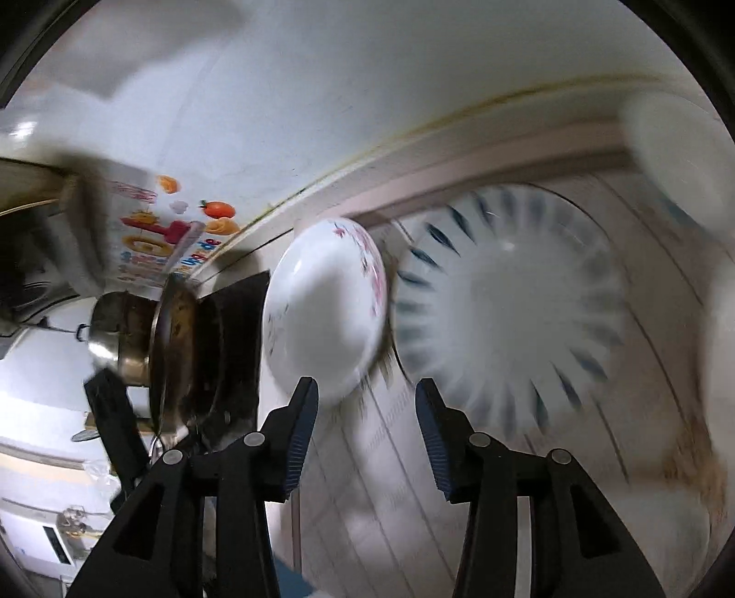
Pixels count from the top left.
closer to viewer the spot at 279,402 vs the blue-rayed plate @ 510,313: blue-rayed plate @ 510,313
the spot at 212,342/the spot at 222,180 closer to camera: spot at 222,180
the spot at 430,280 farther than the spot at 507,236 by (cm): 4.2
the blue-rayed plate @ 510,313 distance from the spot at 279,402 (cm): 30.9
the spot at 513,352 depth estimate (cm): 18.3
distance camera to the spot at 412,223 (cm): 26.5
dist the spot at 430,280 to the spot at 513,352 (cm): 9.5
